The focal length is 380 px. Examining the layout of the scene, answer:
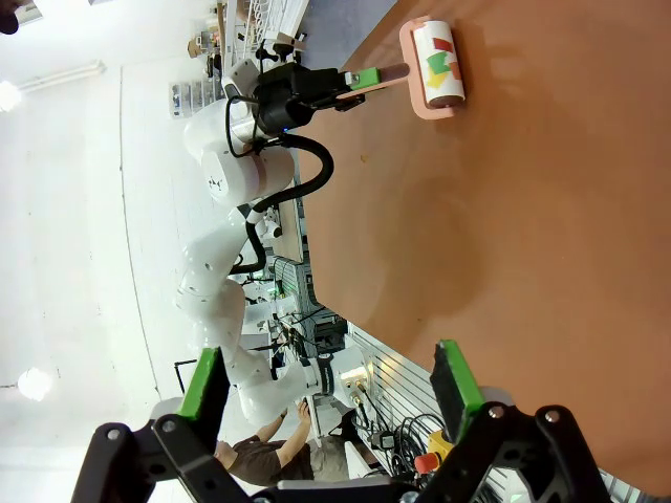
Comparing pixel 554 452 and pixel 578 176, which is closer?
pixel 554 452

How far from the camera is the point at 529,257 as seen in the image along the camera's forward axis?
36.1cm

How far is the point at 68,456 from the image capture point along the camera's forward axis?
3250 millimetres

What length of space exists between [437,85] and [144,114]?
161.93 inches

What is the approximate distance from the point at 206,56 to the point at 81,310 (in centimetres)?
316.4

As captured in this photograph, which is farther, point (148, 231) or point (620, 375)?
point (148, 231)

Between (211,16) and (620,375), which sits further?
(211,16)

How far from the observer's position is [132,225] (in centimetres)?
359.0

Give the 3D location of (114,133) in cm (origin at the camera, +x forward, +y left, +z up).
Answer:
(346.2, 239.0, 135.4)

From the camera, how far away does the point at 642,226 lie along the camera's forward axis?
0.742 feet

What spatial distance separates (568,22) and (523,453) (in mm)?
349

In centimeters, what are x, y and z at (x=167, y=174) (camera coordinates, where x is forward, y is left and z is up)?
(371.0, 180.1, 90.0)

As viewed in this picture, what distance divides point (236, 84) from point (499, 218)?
0.386 meters

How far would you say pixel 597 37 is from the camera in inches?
8.84

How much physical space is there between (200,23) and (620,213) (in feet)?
13.348

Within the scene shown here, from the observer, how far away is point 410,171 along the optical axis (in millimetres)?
590

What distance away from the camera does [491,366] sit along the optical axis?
440mm

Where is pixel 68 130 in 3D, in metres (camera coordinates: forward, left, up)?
(3.259, 2.931, 1.408)

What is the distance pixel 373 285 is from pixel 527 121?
1.714 feet

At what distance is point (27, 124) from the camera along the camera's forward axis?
3067 mm

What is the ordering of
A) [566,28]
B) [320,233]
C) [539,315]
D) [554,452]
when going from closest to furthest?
[554,452], [566,28], [539,315], [320,233]

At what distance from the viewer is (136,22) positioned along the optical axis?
285.3cm

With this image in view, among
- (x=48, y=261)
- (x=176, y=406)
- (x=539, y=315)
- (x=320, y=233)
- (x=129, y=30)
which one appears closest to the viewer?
(x=176, y=406)
